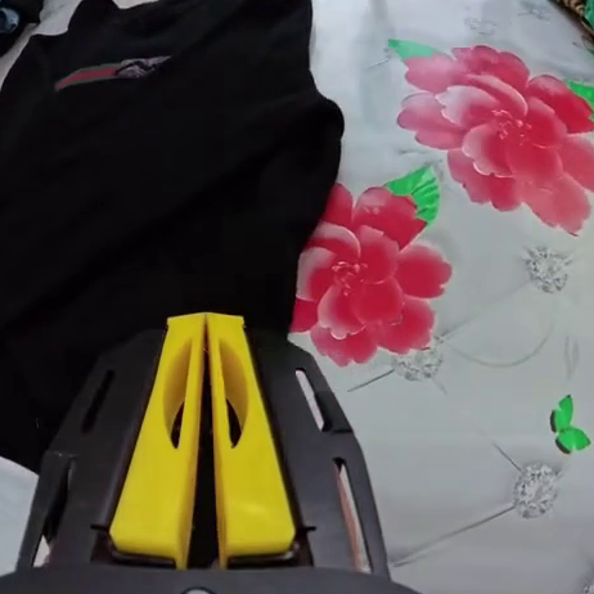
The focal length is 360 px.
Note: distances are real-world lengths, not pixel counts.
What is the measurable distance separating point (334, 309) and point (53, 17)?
0.783m

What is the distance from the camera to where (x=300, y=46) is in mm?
329

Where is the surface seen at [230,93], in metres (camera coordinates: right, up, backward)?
(-0.052, 0.196, -0.316)

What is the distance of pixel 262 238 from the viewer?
0.269 metres

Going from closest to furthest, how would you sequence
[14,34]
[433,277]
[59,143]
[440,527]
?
[440,527]
[433,277]
[59,143]
[14,34]

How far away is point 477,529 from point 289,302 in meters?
0.203

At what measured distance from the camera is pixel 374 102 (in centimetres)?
31.3

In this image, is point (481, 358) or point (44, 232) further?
point (44, 232)

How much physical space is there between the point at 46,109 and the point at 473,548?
60.5 cm

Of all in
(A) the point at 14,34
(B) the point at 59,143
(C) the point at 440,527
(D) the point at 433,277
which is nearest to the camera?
(C) the point at 440,527

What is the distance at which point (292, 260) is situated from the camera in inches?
10.47

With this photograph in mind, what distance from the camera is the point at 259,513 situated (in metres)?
0.061

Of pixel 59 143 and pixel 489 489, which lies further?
pixel 59 143

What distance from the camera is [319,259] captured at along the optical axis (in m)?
0.271

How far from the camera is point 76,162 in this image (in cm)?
31.2

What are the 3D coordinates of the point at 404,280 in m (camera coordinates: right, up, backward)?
(0.077, 0.012, -0.260)

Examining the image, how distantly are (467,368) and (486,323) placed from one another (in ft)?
0.115

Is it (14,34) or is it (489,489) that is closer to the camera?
(489,489)

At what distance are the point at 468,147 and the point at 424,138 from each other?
1.52 inches

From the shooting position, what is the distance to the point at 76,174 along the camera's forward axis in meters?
0.308

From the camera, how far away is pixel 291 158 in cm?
28.7

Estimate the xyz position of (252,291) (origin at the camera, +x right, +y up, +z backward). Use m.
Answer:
(-0.031, 0.004, -0.259)

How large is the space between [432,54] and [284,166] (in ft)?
0.721
